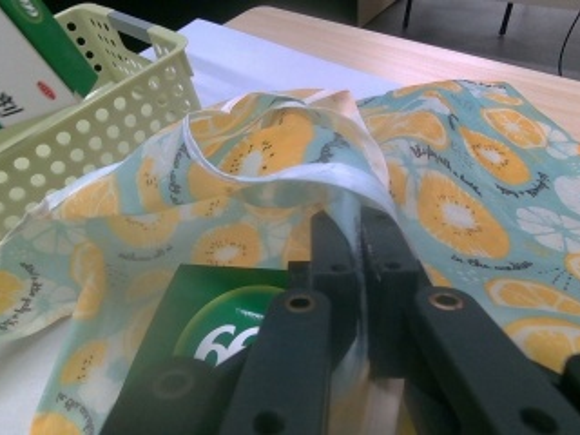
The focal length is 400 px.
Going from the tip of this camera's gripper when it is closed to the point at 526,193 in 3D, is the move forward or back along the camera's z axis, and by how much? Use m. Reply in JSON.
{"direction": "forward", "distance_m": 0.117}

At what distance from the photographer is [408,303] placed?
0.242 feet

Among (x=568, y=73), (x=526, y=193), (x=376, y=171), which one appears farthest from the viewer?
(x=568, y=73)

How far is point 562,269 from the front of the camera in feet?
0.632

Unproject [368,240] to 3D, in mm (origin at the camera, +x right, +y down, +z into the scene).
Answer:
(18, 5, 90)

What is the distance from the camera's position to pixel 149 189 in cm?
17.8

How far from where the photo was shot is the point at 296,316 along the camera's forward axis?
67 mm

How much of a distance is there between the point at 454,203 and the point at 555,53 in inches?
59.39

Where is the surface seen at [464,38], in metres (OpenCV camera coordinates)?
(0.696, -0.711, 1.520)

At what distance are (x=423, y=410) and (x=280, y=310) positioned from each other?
0.101 feet

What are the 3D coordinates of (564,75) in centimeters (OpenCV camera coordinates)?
(91.3, -47.3, 124.7)

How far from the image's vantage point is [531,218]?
0.715 feet

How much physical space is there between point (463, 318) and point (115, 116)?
0.288 metres

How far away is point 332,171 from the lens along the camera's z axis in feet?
0.405

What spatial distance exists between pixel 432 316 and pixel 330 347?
1.8 centimetres

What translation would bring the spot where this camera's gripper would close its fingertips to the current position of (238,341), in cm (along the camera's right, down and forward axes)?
(-3.1, 3.1, 0.8)

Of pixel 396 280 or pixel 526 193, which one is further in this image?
pixel 526 193

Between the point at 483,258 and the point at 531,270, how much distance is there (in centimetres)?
2.4

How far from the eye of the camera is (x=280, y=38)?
490mm

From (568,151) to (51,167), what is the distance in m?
0.346

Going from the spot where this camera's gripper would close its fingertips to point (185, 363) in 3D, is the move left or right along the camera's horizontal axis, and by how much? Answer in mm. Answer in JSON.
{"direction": "left", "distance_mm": 31}

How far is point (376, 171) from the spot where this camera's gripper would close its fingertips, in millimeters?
37

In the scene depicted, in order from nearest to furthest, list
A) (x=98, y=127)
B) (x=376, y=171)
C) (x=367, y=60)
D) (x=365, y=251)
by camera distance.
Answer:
(x=365, y=251) → (x=376, y=171) → (x=98, y=127) → (x=367, y=60)

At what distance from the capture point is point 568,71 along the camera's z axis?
1.255 metres

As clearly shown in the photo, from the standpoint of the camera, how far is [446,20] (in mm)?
1642

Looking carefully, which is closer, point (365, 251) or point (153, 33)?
point (365, 251)

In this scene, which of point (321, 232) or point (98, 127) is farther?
point (98, 127)
